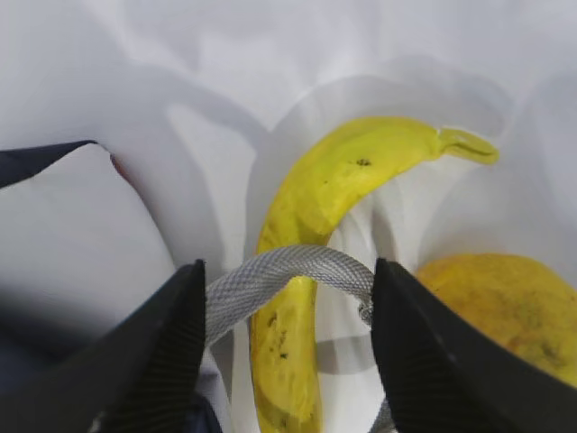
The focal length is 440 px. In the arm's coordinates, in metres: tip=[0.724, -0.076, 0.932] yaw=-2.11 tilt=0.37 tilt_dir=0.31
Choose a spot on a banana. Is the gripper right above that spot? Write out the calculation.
Banana: pixel (311, 207)
Spot straight below the gripper: (325, 234)
Offset right in the image ≈ -0.006 m
Offset up in the image ≈ 0.010 m
Image right, in the arm's axes = (cos(yaw), sin(yaw)) = (cos(-2.11), sin(-2.11)) = (-0.513, -0.858)
Image up, in the arm's axes = (-sin(yaw), cos(yaw)) = (0.858, -0.513)
Move = offset right × image right + offset up × image up = -0.006 × (-0.513, -0.858) + 0.010 × (0.858, -0.513) = (0.012, 0.000) m
Target = tip + move = (0.724, -0.076) + (0.012, 0.000) = (0.736, -0.076) m
Length of the move = √(0.012² + 0.000²) = 0.012 m
Lined up (within 0.02 m)? 0.012 < 0.02, so yes
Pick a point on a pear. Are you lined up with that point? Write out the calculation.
Pear: pixel (505, 308)
Spot straight below the gripper: (325, 234)
Offset right in the image ≈ 0.068 m
Offset up in the image ≈ -0.022 m
Image right, in the arm's axes = (cos(yaw), sin(yaw)) = (cos(-2.11), sin(-2.11)) = (-0.513, -0.858)
Image up, in the arm's axes = (-sin(yaw), cos(yaw)) = (0.858, -0.513)
Move = offset right × image right + offset up × image up = 0.068 × (-0.513, -0.858) + (-0.022) × (0.858, -0.513) = (-0.054, -0.047) m
Target = tip + move = (0.724, -0.076) + (-0.054, -0.047) = (0.670, -0.123) m
Length of the move = √((-0.054)² + (-0.047)²) = 0.072 m
Lined up (within 0.02 m)? 0.072 ≥ 0.02, so no
